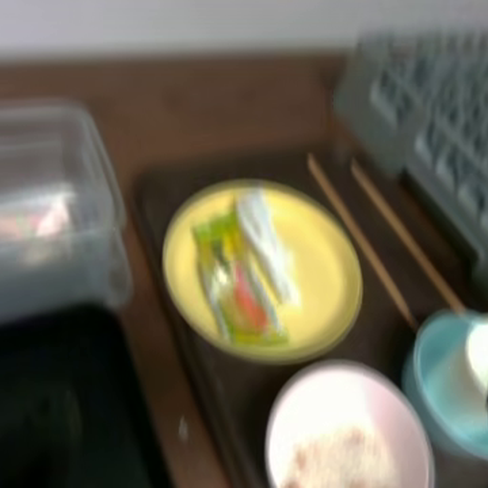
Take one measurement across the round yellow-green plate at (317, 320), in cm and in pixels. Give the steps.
Actual span ≈ 18.4 cm
Edge pixels: (164, 271), (359, 271)
Span in pixels = 359 − 164 = 195 px
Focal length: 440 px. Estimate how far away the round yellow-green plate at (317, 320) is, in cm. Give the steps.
Depth = focal length × actual span ÷ span in pixels = 440 × 18.4 ÷ 195 = 41.5 cm
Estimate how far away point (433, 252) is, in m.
0.500
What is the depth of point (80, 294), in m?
0.350
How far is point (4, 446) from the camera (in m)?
0.075
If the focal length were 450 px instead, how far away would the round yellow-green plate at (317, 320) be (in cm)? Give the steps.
Depth = focal length × actual span ÷ span in pixels = 450 × 18.4 ÷ 195 = 42.5 cm
